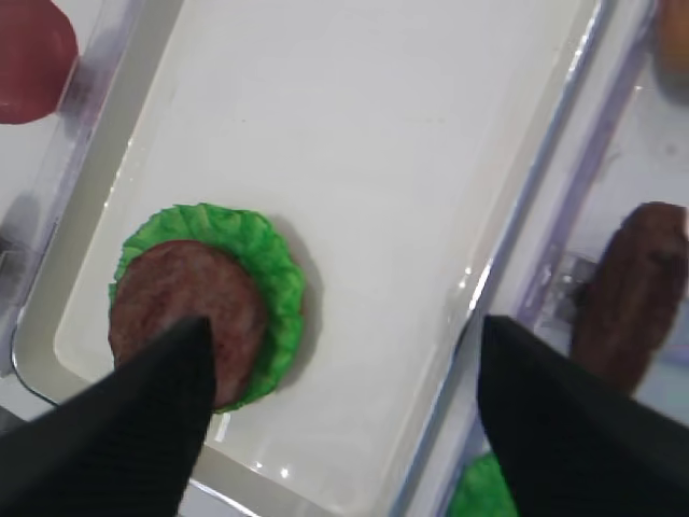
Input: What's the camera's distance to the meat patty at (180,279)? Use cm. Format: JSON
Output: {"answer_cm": 27.7}
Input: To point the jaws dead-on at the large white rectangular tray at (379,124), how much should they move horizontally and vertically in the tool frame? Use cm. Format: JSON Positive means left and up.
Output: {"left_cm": -2.0, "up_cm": 1.9}
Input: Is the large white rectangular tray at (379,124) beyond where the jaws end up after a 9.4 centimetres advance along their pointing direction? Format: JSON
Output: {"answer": true}
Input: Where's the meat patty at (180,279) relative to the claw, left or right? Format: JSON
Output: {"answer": "left"}
